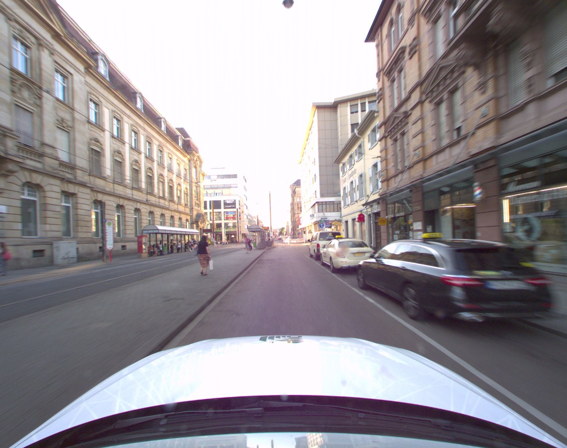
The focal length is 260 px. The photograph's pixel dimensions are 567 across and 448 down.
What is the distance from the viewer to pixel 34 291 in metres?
7.94

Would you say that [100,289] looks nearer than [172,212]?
Yes

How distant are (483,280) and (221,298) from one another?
5444 mm

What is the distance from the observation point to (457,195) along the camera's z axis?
10560 mm

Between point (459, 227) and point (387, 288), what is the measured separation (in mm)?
6556

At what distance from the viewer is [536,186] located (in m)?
7.41

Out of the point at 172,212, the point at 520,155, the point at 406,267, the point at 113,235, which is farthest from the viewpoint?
the point at 172,212

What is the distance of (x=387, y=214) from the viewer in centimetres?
1732

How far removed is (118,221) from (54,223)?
1002 centimetres

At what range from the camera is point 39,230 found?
56.9 ft

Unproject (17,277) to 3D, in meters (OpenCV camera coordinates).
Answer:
(-11.68, 2.33, 11.08)

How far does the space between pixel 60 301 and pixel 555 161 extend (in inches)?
575

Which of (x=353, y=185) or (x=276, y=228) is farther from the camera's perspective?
(x=276, y=228)

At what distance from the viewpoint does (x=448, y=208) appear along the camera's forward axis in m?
11.4

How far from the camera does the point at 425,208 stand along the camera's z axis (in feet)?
42.2

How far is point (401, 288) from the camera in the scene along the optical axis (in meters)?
5.31

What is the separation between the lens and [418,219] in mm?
13359

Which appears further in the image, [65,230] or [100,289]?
[65,230]

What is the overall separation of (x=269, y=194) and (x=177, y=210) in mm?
26536

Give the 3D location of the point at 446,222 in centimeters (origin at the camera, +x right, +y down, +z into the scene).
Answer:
(690, -5, 1125)

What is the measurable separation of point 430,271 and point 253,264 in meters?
11.9

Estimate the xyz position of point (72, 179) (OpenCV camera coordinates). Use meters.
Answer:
(-16.32, -3.37, 20.02)

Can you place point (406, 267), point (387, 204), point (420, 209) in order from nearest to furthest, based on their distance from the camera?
1. point (406, 267)
2. point (420, 209)
3. point (387, 204)
